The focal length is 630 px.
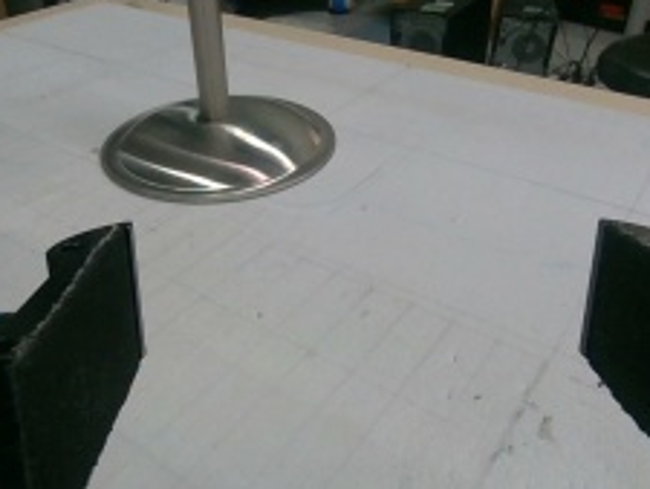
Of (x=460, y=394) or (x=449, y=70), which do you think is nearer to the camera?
(x=460, y=394)

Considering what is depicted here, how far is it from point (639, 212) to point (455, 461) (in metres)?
0.20

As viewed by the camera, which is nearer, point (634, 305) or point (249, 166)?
point (634, 305)

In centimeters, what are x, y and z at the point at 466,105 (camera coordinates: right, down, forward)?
(10.0, -9.9, 45.1)

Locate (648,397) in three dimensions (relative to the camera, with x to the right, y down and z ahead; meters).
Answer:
(0.046, 0.022, 0.091)

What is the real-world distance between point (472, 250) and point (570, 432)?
0.352 ft

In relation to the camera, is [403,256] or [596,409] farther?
[403,256]

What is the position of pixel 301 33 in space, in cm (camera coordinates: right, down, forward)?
(-2.2, -20.0, 59.3)

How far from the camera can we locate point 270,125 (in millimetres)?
398

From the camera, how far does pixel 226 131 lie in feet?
1.26

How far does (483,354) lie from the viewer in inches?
9.89

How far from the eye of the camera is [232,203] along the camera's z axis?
0.34 m

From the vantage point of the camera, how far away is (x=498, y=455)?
21.3 centimetres

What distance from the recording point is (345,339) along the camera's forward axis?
0.841 ft

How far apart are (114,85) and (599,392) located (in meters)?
0.41

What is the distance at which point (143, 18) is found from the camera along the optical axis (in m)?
0.63

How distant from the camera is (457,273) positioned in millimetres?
293

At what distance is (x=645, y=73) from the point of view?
3.502 ft

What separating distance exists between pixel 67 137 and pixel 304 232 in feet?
0.64

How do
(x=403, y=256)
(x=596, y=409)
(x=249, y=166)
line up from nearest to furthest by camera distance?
(x=596, y=409), (x=403, y=256), (x=249, y=166)

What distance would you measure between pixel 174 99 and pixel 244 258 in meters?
0.21

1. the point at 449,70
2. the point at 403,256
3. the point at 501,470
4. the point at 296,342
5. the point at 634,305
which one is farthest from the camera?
the point at 449,70

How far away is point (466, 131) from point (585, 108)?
9.7cm
